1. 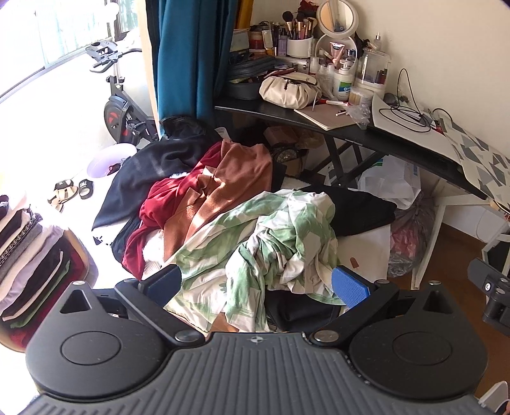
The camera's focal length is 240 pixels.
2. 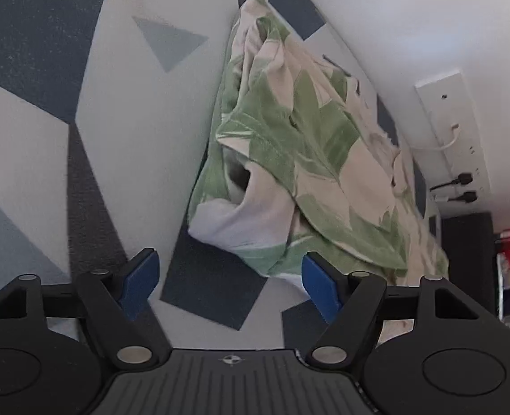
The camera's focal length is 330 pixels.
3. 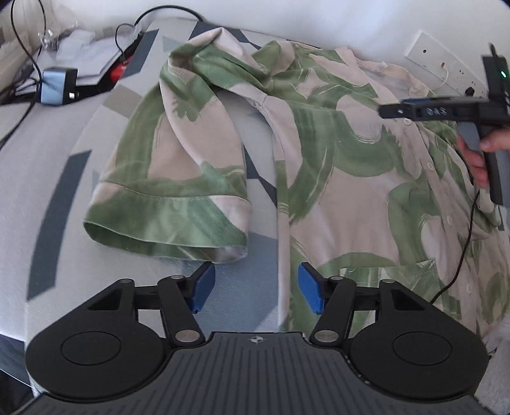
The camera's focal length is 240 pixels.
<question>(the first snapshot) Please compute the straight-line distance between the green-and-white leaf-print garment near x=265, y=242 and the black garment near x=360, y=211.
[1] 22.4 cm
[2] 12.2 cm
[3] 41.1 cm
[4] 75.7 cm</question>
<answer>[3]</answer>
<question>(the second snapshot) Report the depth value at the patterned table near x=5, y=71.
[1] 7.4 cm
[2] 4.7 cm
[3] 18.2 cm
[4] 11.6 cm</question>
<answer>[4]</answer>
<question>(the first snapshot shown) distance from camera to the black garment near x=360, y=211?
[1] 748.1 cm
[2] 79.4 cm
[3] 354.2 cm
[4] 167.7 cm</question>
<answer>[2]</answer>
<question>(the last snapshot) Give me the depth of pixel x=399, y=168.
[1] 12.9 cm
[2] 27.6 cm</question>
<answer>[2]</answer>
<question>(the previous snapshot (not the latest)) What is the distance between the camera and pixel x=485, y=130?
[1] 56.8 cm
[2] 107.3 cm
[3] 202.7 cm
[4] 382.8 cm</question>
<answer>[1]</answer>
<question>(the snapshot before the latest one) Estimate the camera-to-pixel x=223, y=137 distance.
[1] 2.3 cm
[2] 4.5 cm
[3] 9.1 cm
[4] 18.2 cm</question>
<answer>[4]</answer>
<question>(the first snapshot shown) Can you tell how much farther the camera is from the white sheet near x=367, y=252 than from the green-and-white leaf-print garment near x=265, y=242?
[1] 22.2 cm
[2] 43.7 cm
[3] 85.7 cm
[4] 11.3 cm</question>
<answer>[4]</answer>
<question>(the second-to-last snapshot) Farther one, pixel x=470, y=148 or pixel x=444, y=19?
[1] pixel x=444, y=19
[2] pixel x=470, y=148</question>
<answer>[2]</answer>
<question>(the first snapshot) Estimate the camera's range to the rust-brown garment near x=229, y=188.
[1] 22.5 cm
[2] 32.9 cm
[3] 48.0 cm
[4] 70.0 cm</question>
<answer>[4]</answer>
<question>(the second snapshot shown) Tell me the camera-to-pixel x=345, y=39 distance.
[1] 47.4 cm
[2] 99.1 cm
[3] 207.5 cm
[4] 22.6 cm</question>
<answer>[1]</answer>
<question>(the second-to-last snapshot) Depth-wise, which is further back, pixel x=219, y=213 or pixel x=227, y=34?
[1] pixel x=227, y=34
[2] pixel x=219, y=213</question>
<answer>[1]</answer>
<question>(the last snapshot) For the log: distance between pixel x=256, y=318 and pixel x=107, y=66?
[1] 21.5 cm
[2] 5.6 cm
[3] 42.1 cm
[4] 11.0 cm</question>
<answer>[3]</answer>
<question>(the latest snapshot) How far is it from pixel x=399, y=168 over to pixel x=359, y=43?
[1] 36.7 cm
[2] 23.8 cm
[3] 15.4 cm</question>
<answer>[1]</answer>
